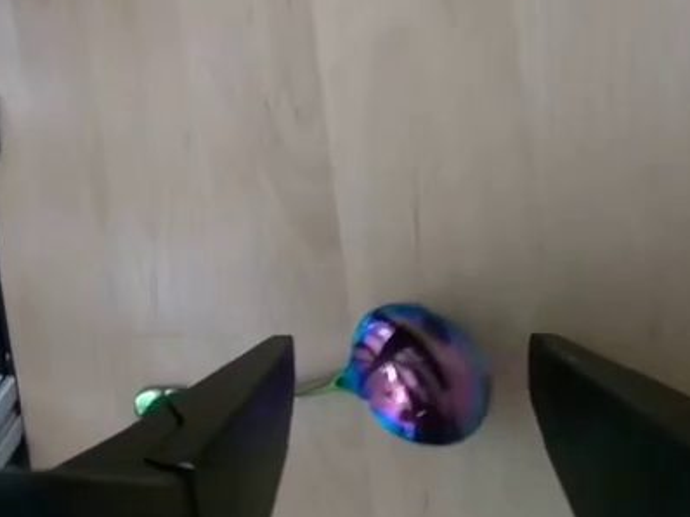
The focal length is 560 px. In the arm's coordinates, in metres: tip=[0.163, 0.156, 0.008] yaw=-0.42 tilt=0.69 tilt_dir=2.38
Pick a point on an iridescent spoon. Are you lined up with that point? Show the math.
Iridescent spoon: at (416, 368)
Spot straight below the gripper: (415, 352)
Error right in the picture ≈ 0.000 m
Error up in the picture ≈ -0.003 m
Picture right, in the arm's axes = (cos(yaw), sin(yaw)) = (cos(-0.42), sin(-0.42)) = (0.913, -0.408)
Picture up, in the arm's axes = (-sin(yaw), cos(yaw)) = (0.408, 0.913)
Move = error right · picture right + error up · picture up = 0.000 · (0.913, -0.408) + (-0.003) · (0.408, 0.913) = (-0.001, -0.003) m
Target = tip + move = (0.163, 0.156) + (-0.001, -0.003) = (0.162, 0.153) m
Length of the move = √((-0.001)² + (-0.003)²) = 0.003 m
Lined up (within 0.02 m)? 0.003 < 0.02, so yes
